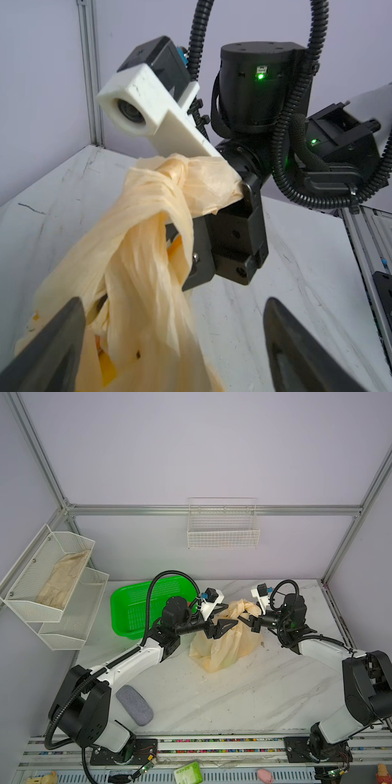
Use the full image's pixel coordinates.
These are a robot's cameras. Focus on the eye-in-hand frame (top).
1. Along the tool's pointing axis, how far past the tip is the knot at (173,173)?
52 millimeters
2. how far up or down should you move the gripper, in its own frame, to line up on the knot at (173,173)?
30 millimeters up
